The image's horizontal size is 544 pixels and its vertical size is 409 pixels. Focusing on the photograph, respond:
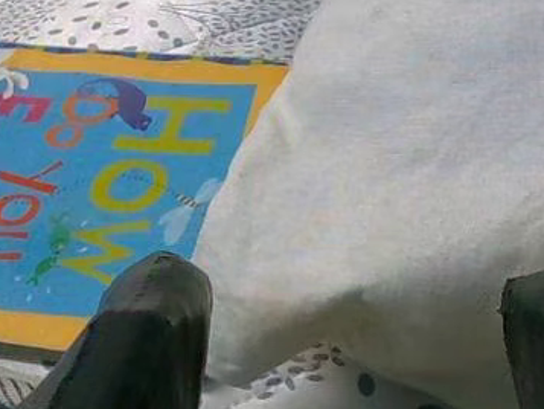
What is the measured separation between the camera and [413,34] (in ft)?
0.49

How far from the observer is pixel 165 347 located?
0.238 feet

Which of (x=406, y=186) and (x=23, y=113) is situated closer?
(x=406, y=186)

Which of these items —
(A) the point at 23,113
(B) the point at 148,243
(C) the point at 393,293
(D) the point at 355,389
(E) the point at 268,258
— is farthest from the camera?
(A) the point at 23,113

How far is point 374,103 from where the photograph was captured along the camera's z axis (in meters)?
0.15

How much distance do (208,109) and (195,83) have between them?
2.2 centimetres

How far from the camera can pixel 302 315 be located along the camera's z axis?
0.13 metres

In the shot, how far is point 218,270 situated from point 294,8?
0.836 ft

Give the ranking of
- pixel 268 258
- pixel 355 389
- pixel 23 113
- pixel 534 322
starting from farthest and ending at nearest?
pixel 23 113, pixel 355 389, pixel 268 258, pixel 534 322

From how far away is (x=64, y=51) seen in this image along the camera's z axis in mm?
346

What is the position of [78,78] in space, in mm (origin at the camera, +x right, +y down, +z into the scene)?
(-97, -63, 327)

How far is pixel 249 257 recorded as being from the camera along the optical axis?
14.8 cm

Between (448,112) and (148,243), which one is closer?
(448,112)

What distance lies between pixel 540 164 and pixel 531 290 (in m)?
0.03

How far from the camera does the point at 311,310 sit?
0.426 feet

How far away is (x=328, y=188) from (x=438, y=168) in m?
0.03

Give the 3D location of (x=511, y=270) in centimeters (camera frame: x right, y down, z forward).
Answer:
(4.4, 1.2, 11.2)

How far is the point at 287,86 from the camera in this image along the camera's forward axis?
18.1 centimetres

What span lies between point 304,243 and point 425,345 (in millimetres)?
35

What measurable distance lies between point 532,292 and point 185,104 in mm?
233

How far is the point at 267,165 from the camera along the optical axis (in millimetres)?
162

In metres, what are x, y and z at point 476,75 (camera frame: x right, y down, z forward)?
(0.043, -0.027, 0.132)
